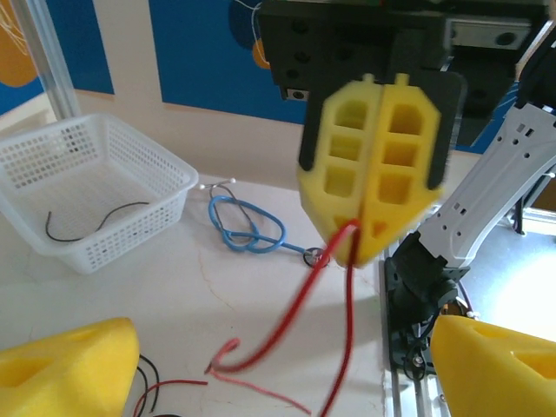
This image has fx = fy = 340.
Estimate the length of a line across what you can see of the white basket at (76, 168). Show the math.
Physical size ≈ 26.7 cm
Edges: (14, 226), (154, 142)
Size in the image = sqrt((154 - 14)^2 + (226 - 142)^2) = 163 px
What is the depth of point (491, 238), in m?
0.681
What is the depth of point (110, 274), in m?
0.542
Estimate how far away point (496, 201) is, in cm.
37.2
